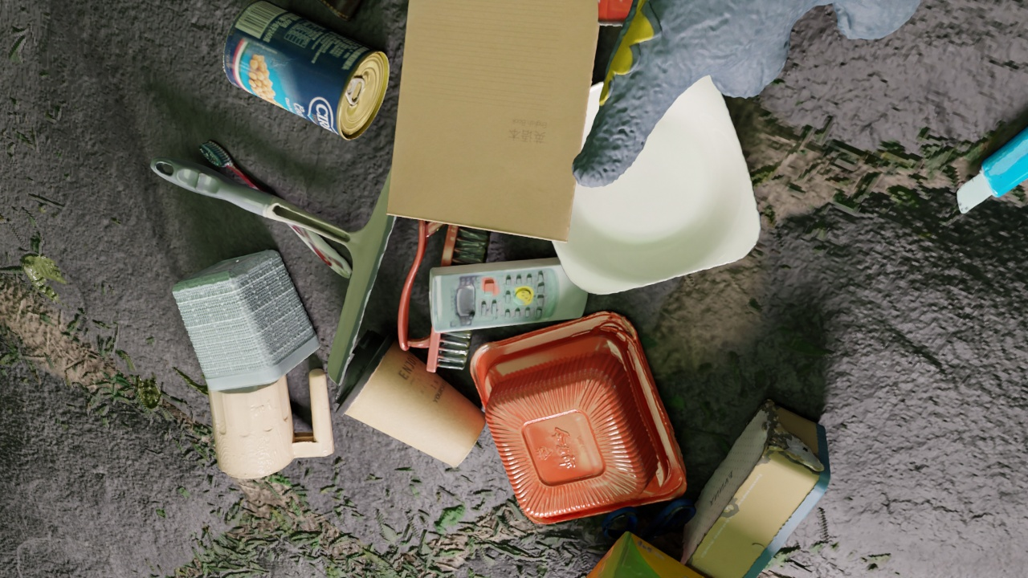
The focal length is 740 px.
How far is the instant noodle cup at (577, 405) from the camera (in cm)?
65.3
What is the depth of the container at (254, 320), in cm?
72.7
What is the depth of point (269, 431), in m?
0.745
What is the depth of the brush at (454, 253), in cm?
65.3
